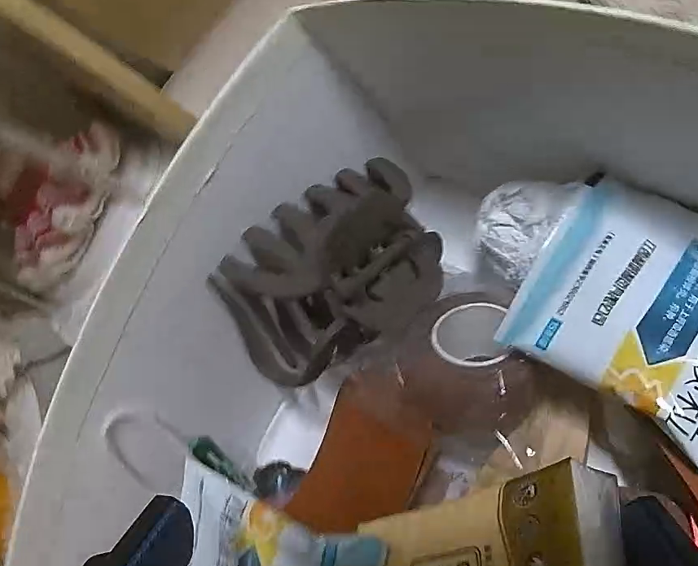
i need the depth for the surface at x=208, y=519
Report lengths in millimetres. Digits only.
157
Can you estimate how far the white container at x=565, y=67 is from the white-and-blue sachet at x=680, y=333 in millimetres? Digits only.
76
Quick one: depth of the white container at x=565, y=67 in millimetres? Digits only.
115
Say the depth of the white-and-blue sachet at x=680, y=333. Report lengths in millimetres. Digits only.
107
